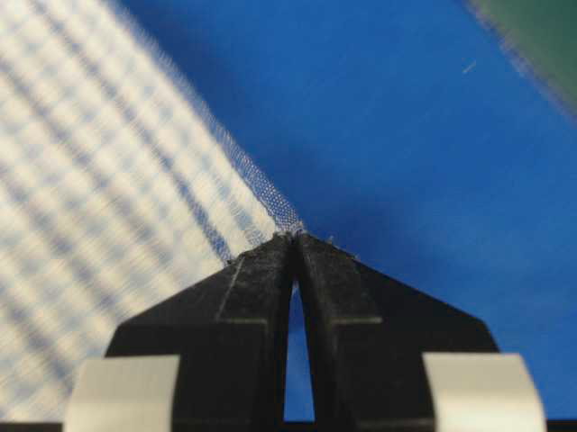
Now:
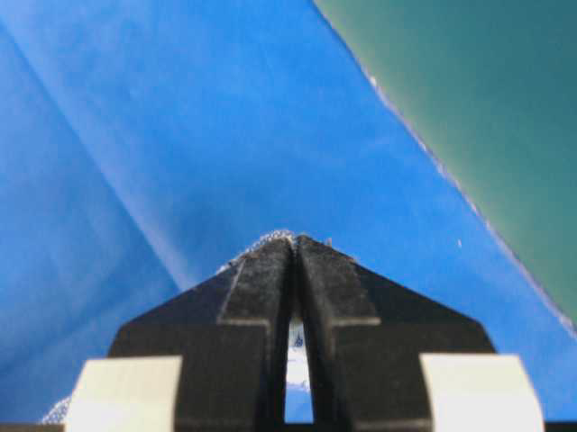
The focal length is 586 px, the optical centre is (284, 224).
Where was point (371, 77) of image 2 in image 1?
out of view
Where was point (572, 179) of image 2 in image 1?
out of view
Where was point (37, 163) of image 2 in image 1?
out of view
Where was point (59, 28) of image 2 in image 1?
out of view
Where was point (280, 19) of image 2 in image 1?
out of view
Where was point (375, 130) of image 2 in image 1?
out of view
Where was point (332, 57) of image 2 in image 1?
out of view
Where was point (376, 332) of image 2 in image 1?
on the gripper
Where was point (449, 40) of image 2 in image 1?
out of view
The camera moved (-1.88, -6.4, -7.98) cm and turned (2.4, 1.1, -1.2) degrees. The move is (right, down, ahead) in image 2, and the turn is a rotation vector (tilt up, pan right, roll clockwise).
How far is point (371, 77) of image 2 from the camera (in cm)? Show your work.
Match in image 1: out of view, so can't triangulate
Estimated depth ≈ 36.3 cm
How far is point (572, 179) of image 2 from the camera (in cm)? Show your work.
Match in image 1: out of view, so can't triangulate
Estimated depth ≈ 34.7 cm
